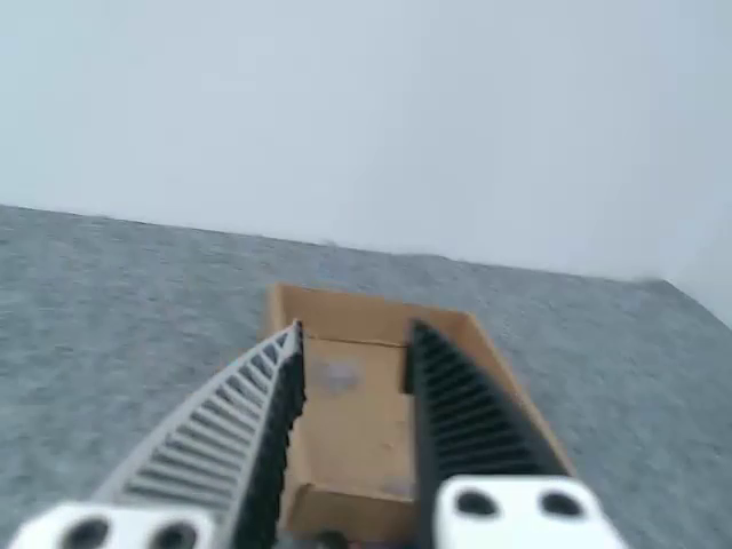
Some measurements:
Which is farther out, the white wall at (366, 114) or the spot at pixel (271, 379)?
white wall at (366, 114)
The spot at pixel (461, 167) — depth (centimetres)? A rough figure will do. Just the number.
50
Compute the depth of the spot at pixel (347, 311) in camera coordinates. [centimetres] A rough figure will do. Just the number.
35
